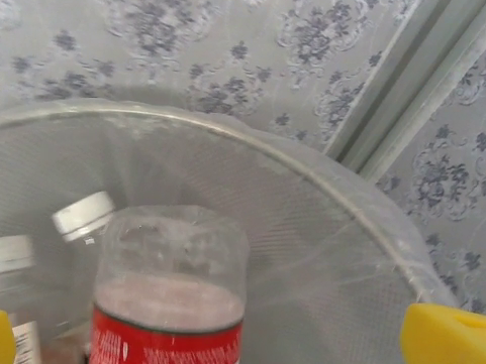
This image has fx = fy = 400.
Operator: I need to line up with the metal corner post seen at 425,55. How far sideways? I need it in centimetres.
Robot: Right 16.1 centimetres.
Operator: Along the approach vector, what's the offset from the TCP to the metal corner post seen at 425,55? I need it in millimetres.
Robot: 225 millimetres.
